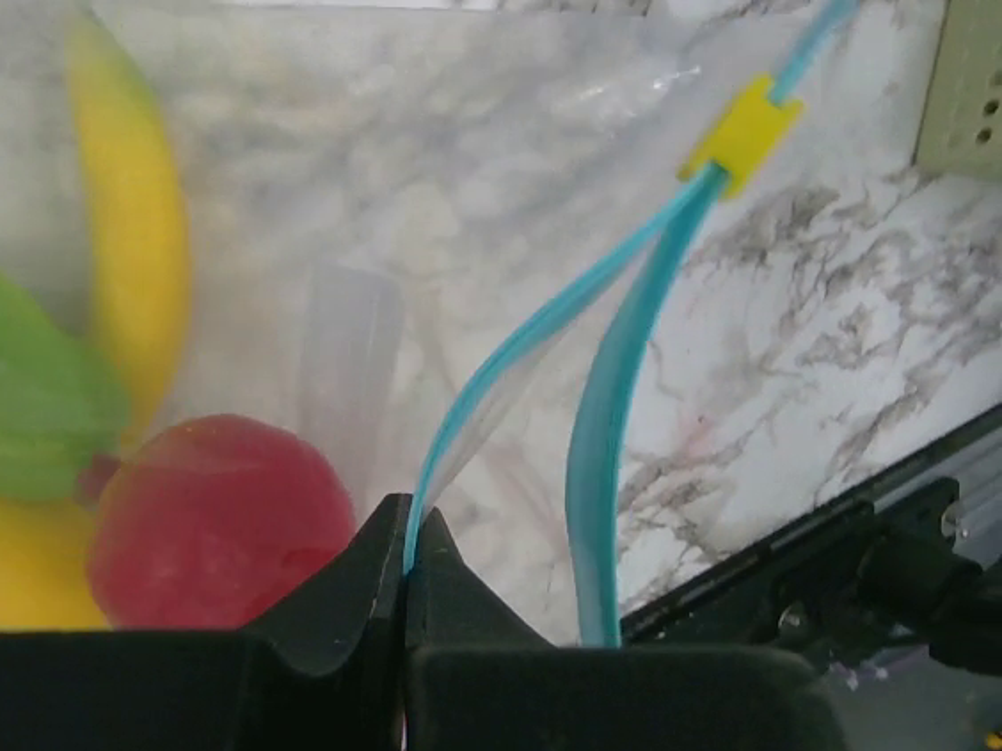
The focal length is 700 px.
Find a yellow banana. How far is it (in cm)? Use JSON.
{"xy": [139, 222], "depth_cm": 25.0}
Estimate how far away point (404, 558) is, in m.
0.109
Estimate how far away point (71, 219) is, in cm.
24.6
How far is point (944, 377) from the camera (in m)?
0.509
